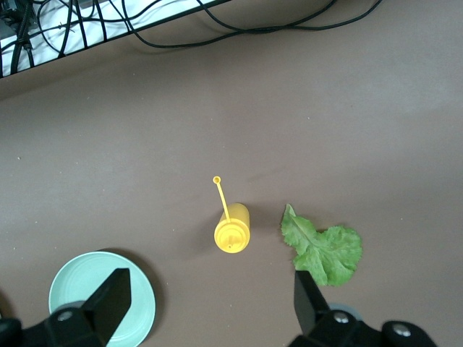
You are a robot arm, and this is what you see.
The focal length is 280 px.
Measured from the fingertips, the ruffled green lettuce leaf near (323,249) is 15 in away.
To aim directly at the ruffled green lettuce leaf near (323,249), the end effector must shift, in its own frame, down.
